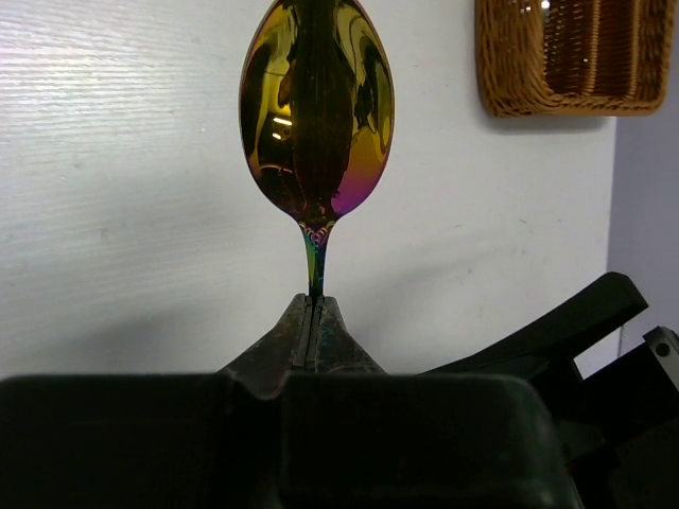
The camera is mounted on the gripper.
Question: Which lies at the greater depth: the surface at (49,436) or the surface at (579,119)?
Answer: The surface at (579,119) is further away.

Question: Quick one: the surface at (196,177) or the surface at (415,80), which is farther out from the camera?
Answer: The farther one is the surface at (415,80).

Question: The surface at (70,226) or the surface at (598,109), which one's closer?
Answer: The surface at (70,226) sits closer.

